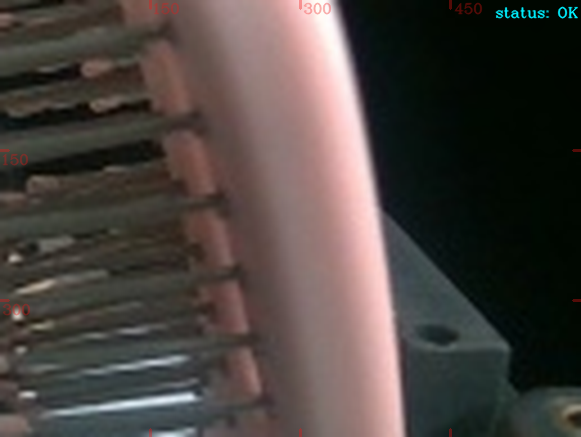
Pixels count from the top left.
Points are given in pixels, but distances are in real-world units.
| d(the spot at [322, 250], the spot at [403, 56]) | 3.9 feet |
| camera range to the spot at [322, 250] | 0.2 feet |
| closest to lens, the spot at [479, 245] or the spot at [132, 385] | the spot at [132, 385] |
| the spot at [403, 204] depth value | 4.2 feet |
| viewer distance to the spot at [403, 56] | 4.1 feet |
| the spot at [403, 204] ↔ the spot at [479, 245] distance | 0.3 feet |
